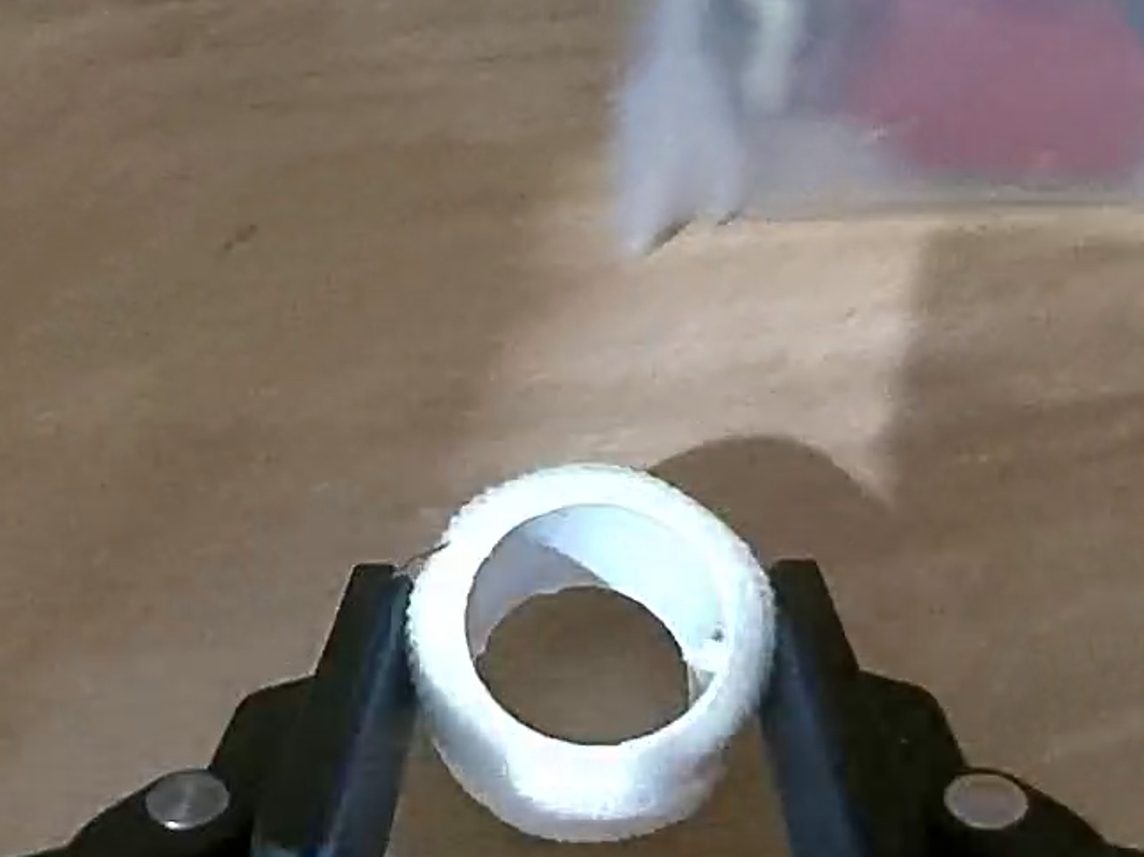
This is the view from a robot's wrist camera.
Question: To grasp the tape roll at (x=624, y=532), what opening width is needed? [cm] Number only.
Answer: 3.7

